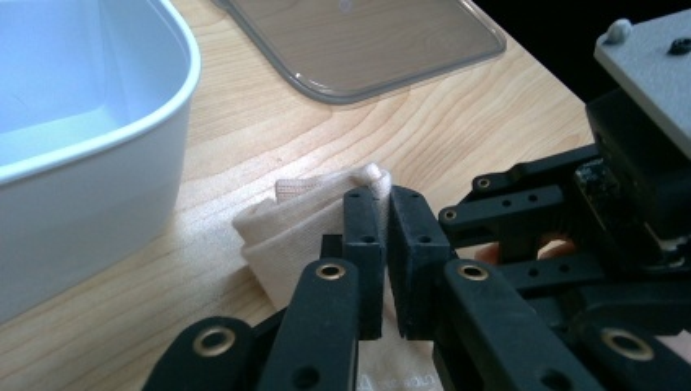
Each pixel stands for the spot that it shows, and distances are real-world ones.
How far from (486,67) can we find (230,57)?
0.261m

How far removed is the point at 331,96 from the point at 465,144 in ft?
0.362

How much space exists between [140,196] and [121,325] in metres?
0.053

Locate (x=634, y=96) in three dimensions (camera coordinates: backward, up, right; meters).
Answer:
(-0.100, 0.028, 0.082)

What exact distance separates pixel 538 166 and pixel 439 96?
15.3 centimetres

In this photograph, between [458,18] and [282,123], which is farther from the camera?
[458,18]

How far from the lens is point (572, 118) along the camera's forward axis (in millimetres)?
382

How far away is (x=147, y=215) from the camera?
0.390 ft

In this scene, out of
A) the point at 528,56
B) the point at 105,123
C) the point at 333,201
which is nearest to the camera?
the point at 333,201

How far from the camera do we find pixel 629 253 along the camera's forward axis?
0.373ft

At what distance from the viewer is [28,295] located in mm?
105

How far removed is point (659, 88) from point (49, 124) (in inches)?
8.49

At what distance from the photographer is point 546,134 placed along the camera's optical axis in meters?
0.335

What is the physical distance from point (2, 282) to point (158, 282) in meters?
0.049

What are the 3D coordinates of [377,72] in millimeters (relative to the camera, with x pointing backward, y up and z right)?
(-270, 94, 24)

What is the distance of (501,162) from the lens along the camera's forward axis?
0.277 metres

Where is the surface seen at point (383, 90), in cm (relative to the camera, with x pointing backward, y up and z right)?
(-25.8, 7.7, 2.8)

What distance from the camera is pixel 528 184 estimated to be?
0.157m

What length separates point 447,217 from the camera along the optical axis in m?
0.155

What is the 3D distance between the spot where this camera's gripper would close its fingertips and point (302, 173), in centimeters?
8.7

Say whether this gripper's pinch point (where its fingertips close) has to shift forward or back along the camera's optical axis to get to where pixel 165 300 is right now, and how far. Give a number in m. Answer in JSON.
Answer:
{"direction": "forward", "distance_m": 0.020}

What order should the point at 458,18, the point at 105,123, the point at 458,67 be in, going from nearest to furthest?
1. the point at 105,123
2. the point at 458,67
3. the point at 458,18

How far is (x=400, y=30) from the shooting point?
32.3 centimetres

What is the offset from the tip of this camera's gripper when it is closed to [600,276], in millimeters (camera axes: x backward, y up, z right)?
(-1, -19, 74)

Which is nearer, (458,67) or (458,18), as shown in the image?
(458,67)

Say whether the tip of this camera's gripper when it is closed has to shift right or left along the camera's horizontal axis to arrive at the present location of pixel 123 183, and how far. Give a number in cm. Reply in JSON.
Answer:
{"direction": "left", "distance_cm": 6.7}

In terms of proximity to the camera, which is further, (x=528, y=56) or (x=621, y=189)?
(x=528, y=56)
